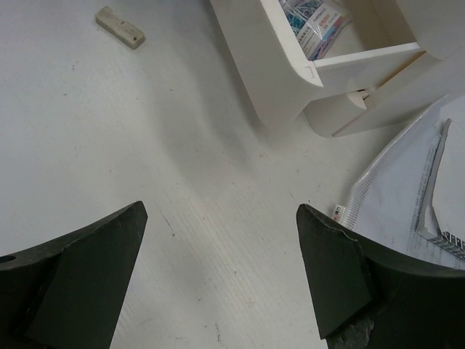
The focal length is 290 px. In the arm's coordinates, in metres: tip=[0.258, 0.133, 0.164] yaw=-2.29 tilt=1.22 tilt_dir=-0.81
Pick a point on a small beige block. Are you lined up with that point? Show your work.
Small beige block: pixel (126, 32)
Spot straight below the gripper: (189, 240)
Error right in the picture ≈ -0.086 m
Error up in the picture ≈ 0.225 m
Picture right, in the arm's axes = (cos(yaw), sin(yaw)) = (cos(-2.29), sin(-2.29)) = (-0.659, -0.752)
Picture up, in the arm's axes = (-sin(yaw), cos(yaw)) = (0.752, -0.659)
Move = error right × picture right + error up × picture up = -0.086 × (-0.659, -0.752) + 0.225 × (0.752, -0.659) = (0.226, -0.084) m
Target = tip + move = (0.258, 0.133) + (0.226, -0.084) = (0.484, 0.049) m
Length of the move = √(0.226² + (-0.084)²) = 0.241 m
Lined up (within 0.02 m)? 0.241 ≥ 0.02, so no
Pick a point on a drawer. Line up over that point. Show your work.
Drawer: pixel (265, 65)
Spot straight below the gripper: (189, 240)
Error right in the picture ≈ 0.037 m
Error up in the picture ≈ 0.119 m
Picture right, in the arm's axes = (cos(yaw), sin(yaw)) = (cos(-2.29), sin(-2.29)) = (-0.659, -0.752)
Picture up, in the arm's axes = (-sin(yaw), cos(yaw)) = (0.752, -0.659)
Move = error right × picture right + error up × picture up = 0.037 × (-0.659, -0.752) + 0.119 × (0.752, -0.659) = (0.065, -0.106) m
Target = tip + move = (0.258, 0.133) + (0.065, -0.106) = (0.323, 0.027) m
Length of the move = √(0.065² + (-0.106)²) = 0.124 m
Lined up before the move (within 0.02 m)? 0.124 ≥ 0.02, so no
